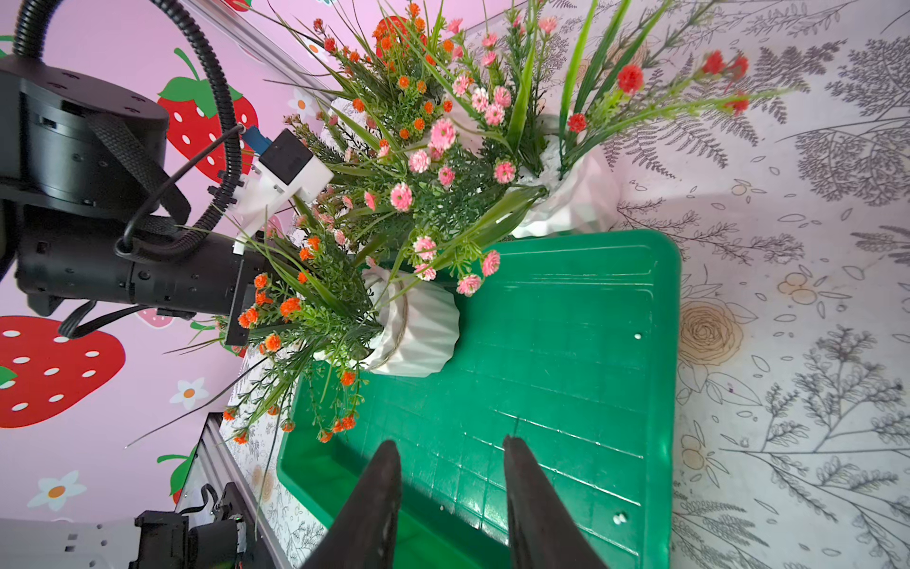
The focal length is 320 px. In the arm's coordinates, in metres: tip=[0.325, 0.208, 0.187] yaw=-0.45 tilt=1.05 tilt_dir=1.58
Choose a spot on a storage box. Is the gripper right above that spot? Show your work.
Storage box: at (566, 345)
Where the gripper would land: (606, 448)
Error right in the picture ≈ -0.018 m
Error up in the picture ≈ 0.069 m
Picture right, in the arm's axes = (cos(yaw), sin(yaw)) = (cos(-0.45), sin(-0.45)) = (0.900, -0.435)
Picture up, in the arm's axes = (-sin(yaw), cos(yaw)) = (0.435, 0.900)
Move = error right × picture right + error up × picture up = -0.018 × (0.900, -0.435) + 0.069 × (0.435, 0.900) = (0.014, 0.070) m
New position = tip + move = (0.325, 0.208) + (0.014, 0.070) = (0.339, 0.278) m
Distance to move = √(0.014² + 0.070²) = 0.071 m
Lined up (within 0.02 m)? 0.071 ≥ 0.02, so no
